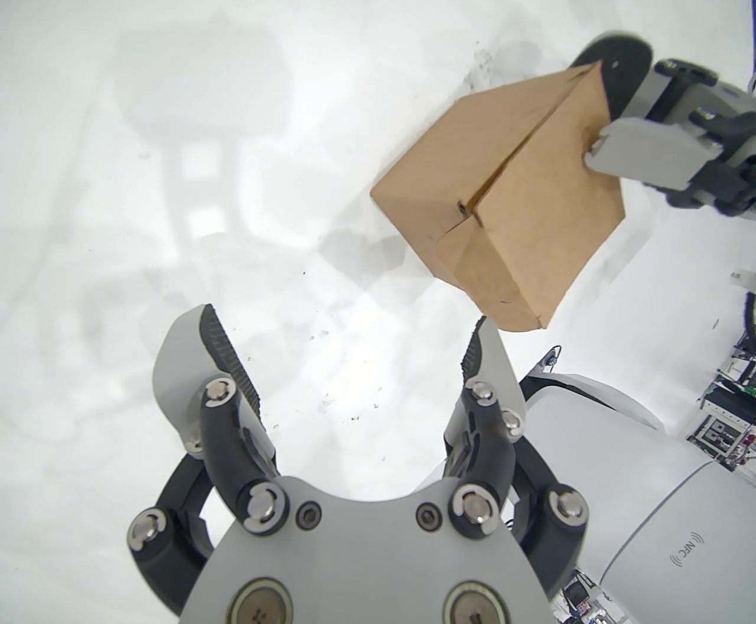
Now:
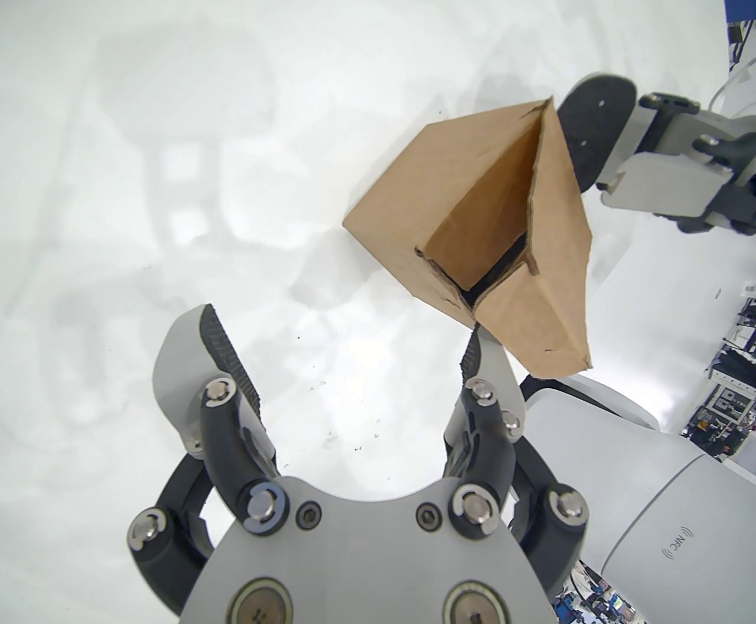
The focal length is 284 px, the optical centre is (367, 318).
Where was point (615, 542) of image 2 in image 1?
[617, 549]
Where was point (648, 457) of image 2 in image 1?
[656, 460]
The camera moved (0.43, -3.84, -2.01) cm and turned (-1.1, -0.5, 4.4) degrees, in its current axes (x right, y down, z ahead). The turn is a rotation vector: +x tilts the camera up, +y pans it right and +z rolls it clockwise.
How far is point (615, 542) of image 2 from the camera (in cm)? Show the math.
Match in image 1: (617, 549)
Lens distortion: too large to triangulate
Estimated depth ~ 30.6 cm
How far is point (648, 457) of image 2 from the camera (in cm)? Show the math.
Match in image 1: (656, 460)
Lens distortion: too large to triangulate
Estimated depth ~ 31.5 cm
